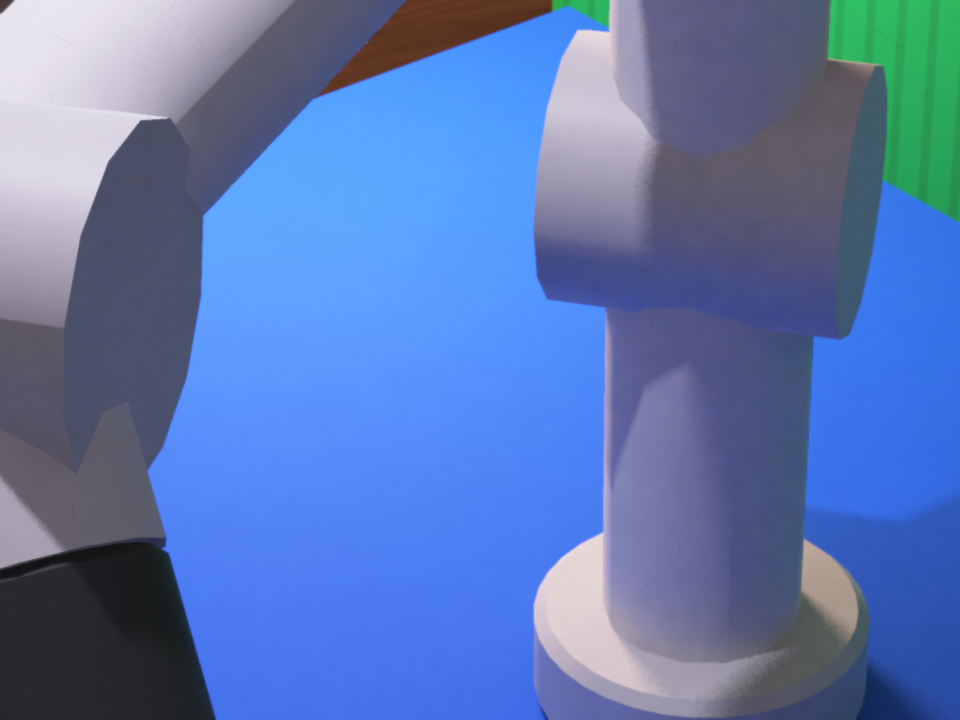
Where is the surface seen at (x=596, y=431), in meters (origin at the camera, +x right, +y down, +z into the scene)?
(0.045, 0.027, 1.300)

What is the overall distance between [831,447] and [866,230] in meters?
0.233

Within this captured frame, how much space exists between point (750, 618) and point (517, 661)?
0.101 metres

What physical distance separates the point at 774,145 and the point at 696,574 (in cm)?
16.0

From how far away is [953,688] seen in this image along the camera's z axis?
116.4cm

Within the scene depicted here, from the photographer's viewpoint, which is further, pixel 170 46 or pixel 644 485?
pixel 644 485

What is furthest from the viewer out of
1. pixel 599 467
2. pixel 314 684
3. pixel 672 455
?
pixel 599 467

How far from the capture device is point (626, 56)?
1.020 m

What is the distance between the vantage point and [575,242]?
1035 millimetres

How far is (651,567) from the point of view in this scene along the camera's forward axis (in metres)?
1.106

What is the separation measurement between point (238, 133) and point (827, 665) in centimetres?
40.9

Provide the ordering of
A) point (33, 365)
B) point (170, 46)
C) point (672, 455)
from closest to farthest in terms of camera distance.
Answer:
point (33, 365)
point (170, 46)
point (672, 455)

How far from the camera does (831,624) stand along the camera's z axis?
113.7cm

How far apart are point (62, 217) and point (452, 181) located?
75.8 centimetres

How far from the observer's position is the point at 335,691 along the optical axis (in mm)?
1166

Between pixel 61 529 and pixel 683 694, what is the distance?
0.422 meters

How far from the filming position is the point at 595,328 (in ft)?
4.469

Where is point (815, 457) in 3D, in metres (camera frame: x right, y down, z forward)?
(0.127, 0.037, 1.283)

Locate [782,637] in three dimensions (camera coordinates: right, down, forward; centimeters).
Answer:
(10.1, 9.2, 113.1)

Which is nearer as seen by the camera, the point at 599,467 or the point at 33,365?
the point at 33,365

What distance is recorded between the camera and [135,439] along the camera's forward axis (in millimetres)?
748

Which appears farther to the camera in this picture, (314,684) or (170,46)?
(314,684)

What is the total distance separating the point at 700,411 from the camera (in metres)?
1.067
